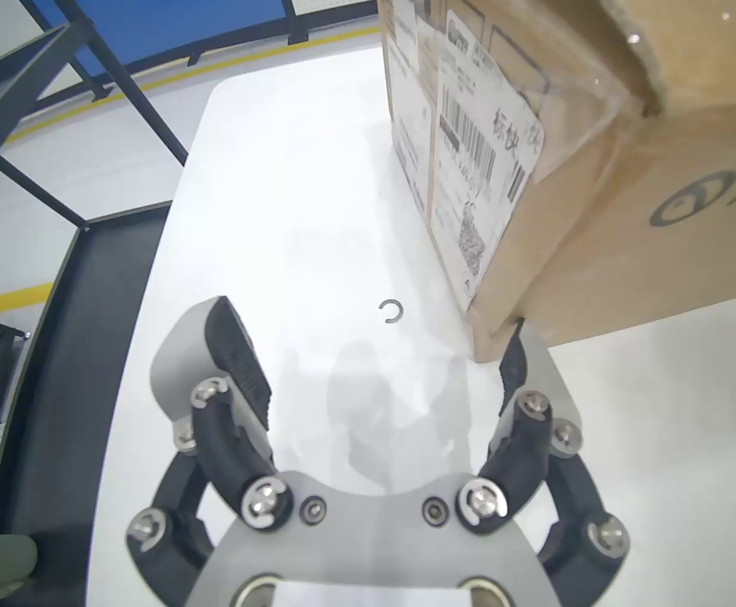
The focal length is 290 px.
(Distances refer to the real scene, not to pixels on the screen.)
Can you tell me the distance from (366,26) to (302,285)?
228.3 cm

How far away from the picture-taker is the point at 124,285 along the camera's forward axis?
1.943ft

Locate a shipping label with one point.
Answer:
(464, 169)

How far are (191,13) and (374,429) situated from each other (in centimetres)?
266.2

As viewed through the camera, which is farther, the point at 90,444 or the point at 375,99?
the point at 90,444

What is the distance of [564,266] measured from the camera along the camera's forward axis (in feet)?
0.302

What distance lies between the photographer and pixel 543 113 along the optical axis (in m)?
0.069

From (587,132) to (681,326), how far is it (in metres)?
0.203

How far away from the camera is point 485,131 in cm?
9.9

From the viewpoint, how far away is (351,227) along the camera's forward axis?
0.251 m

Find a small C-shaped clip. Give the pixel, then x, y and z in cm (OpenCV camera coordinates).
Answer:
(391, 312), at (1.7, 0.6, 21.0)

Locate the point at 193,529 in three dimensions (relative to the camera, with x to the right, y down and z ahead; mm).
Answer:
(-45, 57, 70)

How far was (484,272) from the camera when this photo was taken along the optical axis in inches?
5.13

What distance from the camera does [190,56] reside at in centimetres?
193.6

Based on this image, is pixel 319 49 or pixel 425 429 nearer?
pixel 425 429

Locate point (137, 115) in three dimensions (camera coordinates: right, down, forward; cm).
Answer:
(-143.1, -116.3, 172.6)

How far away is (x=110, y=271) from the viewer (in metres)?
0.616

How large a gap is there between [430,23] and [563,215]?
0.108m

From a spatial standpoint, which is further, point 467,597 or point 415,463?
point 415,463
